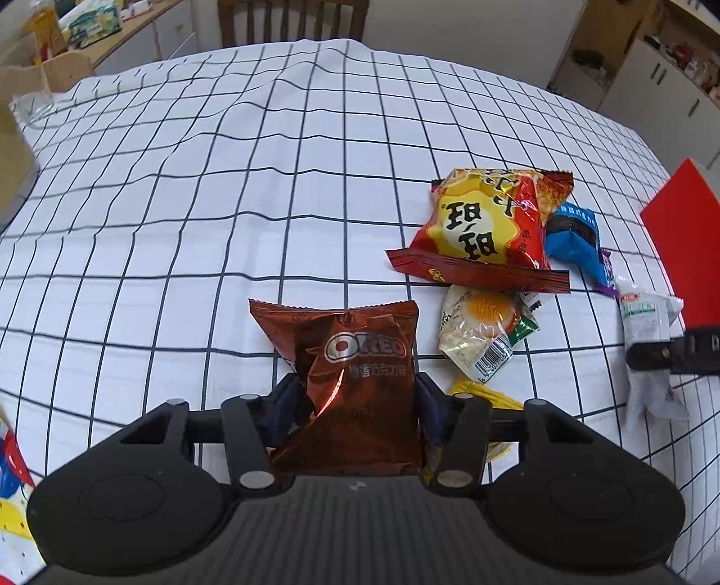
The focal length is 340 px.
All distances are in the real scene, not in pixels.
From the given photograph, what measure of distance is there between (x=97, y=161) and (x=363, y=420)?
318mm

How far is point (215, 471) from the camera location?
0.445 feet

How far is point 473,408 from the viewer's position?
0.091 meters

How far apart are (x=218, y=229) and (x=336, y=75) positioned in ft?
0.790

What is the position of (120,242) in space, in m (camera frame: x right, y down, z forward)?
(-0.163, -0.040, 0.189)

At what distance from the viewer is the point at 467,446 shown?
0.071 m

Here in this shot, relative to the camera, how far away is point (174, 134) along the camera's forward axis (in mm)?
244

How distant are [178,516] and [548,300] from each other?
0.234 metres

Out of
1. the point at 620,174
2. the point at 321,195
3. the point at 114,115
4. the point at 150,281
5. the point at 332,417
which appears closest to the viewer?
the point at 332,417

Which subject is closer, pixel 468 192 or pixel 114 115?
pixel 468 192

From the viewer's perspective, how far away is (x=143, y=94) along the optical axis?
0.912 feet

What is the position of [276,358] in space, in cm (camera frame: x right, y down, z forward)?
(-4.2, 3.0, 16.8)

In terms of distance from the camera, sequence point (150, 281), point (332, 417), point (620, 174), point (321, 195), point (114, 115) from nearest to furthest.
1. point (332, 417)
2. point (150, 281)
3. point (321, 195)
4. point (114, 115)
5. point (620, 174)

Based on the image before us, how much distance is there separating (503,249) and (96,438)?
0.775 ft

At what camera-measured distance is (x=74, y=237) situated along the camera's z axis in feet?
0.611

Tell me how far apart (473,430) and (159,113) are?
0.368 meters

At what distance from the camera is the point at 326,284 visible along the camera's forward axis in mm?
192

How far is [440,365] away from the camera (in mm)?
177

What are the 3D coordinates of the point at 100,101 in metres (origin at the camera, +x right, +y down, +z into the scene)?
(-0.324, -0.252, 0.274)

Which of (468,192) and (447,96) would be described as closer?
(468,192)

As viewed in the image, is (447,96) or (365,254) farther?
(447,96)

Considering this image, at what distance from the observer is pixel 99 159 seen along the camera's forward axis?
0.226m

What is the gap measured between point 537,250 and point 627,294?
15.7 cm
